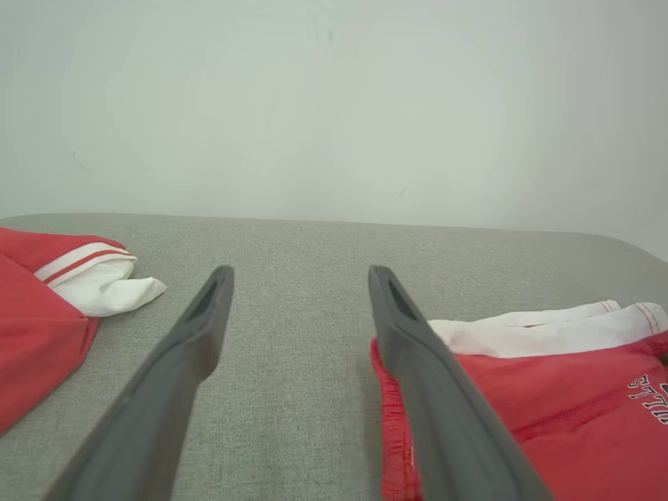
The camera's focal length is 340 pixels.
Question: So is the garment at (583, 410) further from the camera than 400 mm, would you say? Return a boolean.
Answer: false

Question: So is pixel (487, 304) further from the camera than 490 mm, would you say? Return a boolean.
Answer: false

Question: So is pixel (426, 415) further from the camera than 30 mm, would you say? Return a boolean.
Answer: true

